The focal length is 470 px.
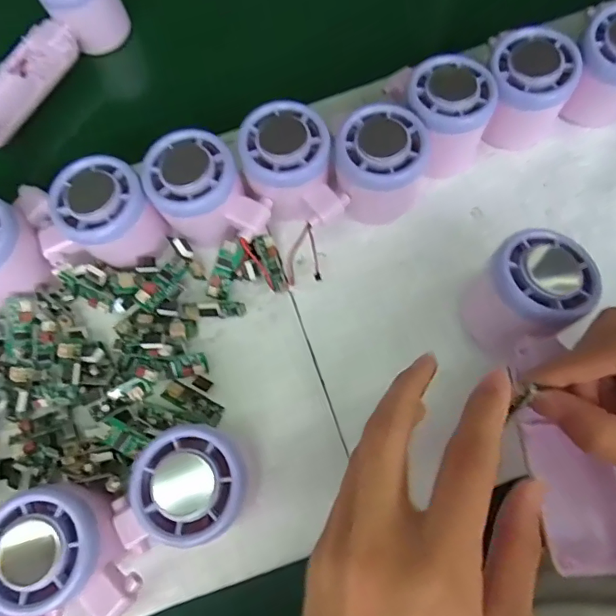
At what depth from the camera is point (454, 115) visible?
28.4 cm

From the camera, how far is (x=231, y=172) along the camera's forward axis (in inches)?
11.02

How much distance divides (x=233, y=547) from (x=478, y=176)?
0.939 ft

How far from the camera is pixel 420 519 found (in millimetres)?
163

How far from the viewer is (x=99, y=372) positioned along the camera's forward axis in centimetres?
28.6

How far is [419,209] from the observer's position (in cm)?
31.9

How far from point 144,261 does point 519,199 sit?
10.13 inches

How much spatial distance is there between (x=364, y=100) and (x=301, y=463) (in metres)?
0.276

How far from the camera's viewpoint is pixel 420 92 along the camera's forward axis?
0.288 metres

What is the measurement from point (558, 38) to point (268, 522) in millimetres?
345

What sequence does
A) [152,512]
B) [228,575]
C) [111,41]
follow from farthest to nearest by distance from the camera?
1. [111,41]
2. [228,575]
3. [152,512]

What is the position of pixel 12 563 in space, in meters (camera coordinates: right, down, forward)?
(-0.138, 0.120, 0.218)

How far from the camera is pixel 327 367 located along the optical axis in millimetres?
299

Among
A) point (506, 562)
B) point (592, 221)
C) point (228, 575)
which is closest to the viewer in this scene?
point (506, 562)

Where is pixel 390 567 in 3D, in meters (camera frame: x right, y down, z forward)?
(0.027, 0.086, 0.154)

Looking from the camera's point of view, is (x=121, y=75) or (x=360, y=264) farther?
(x=121, y=75)

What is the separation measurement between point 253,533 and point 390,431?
131 mm

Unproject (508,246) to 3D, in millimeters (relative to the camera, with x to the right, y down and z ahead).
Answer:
(107, -33, 247)

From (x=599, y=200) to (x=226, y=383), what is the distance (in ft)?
0.920

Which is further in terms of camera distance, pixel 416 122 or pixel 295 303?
pixel 295 303

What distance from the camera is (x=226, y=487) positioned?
22.6cm

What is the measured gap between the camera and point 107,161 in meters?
0.279
